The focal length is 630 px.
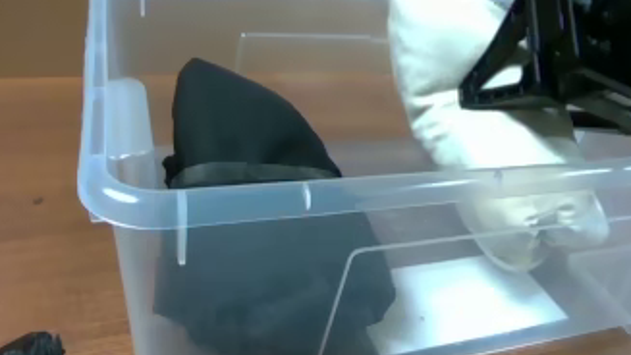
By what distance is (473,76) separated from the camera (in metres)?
0.34

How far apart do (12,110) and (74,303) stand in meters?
0.24

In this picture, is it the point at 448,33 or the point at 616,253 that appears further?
the point at 448,33

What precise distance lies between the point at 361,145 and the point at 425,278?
0.843ft

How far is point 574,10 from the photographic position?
0.878 ft

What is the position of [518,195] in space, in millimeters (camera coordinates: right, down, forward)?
(83, 7, 249)

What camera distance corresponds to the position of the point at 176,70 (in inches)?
17.56

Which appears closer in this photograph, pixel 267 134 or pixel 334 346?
pixel 334 346

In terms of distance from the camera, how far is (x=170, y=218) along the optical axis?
0.675ft

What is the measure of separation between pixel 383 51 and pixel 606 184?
25.9 cm

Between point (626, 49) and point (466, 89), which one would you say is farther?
point (466, 89)

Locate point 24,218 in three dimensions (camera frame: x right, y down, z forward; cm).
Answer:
(-18.0, 2.5, 40.9)

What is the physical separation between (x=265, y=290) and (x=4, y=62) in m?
0.43

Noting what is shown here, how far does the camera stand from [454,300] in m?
0.29

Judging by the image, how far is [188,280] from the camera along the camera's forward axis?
233 millimetres

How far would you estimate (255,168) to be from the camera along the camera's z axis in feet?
1.13

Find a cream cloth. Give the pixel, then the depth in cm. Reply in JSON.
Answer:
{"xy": [477, 124], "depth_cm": 34.0}

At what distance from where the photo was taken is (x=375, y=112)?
1.680ft
